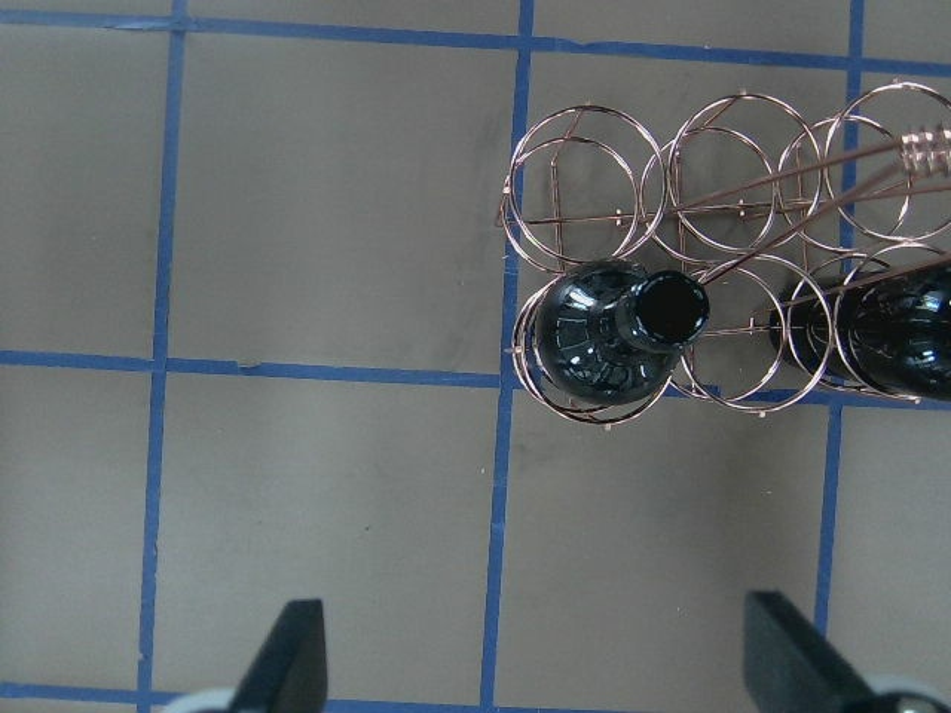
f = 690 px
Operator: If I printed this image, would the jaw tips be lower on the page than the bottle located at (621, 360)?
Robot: yes
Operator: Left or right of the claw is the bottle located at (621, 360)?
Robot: right
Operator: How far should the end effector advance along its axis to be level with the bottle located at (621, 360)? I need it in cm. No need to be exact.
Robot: 15 cm
